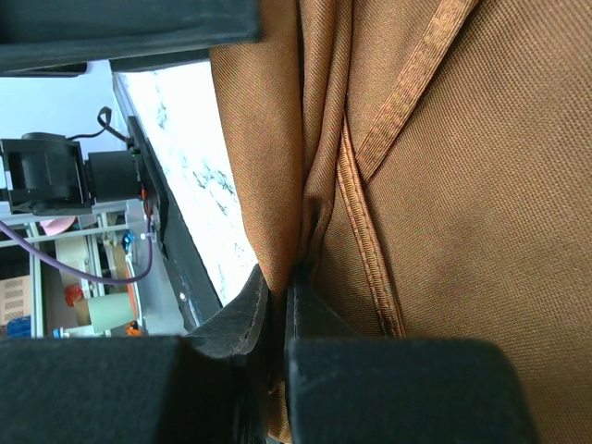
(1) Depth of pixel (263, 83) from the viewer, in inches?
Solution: Roughly 4.1 in.
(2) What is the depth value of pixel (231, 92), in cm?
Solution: Roughly 10.8 cm.
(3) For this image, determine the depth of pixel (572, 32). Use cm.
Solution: Roughly 6.1 cm.
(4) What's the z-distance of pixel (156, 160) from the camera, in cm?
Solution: Roughly 41.0 cm.
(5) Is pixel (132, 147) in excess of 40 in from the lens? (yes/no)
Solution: No.
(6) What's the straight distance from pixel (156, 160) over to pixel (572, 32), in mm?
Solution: Roughly 408 mm.
